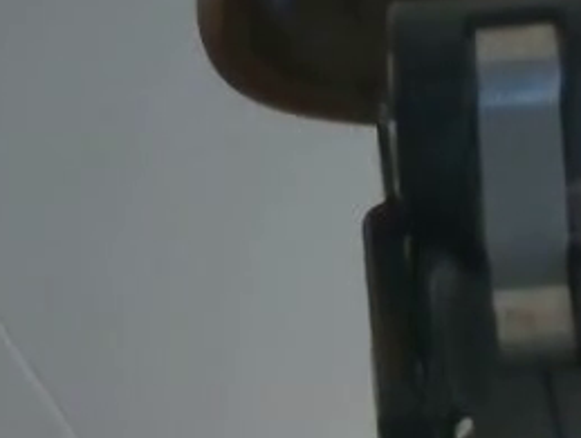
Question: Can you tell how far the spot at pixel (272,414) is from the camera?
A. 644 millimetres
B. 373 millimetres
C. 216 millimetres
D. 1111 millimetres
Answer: D

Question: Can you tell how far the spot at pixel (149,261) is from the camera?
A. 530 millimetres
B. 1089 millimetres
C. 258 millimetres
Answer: B

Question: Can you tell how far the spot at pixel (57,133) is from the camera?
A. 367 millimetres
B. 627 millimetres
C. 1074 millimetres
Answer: C

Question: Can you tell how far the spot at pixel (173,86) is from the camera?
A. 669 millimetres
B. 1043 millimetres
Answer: B

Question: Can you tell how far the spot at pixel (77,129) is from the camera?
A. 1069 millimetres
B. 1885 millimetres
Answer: A

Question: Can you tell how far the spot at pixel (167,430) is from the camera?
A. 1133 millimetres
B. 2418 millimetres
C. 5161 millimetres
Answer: A

